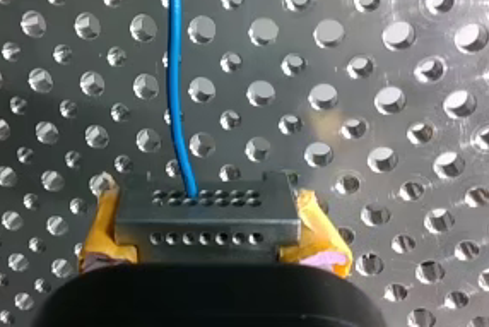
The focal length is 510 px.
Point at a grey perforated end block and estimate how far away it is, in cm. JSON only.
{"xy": [228, 226], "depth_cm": 11.2}
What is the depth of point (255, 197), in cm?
11.8
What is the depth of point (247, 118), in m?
0.174
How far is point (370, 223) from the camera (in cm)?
17.7
